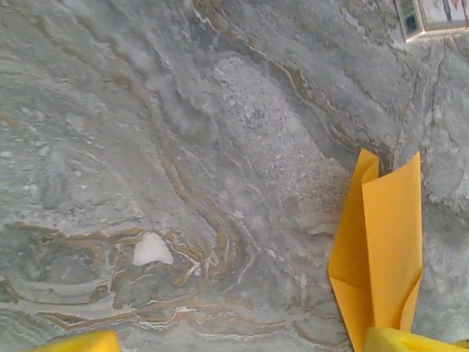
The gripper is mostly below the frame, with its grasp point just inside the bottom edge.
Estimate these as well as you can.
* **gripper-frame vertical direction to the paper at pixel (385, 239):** down
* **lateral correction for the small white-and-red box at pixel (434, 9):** right
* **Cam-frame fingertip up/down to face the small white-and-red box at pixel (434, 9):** up
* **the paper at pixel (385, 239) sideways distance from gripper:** right 0.097 m
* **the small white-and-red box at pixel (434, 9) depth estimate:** 0.311 m
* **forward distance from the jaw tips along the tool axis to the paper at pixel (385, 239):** 0.144 m
